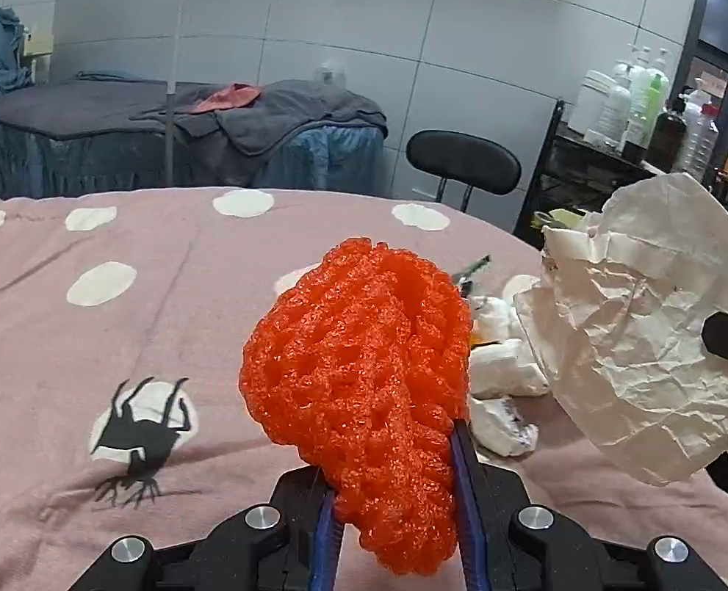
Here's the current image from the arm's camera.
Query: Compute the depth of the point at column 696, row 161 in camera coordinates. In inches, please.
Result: 26.6 inches
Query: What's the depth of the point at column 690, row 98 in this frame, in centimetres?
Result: 66.3 centimetres
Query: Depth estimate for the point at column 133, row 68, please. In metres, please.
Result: 1.718 metres
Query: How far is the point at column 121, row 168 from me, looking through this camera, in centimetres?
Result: 92.8 centimetres
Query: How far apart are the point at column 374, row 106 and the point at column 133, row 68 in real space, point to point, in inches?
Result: 52.1 inches
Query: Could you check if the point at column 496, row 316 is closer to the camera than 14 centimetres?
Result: no
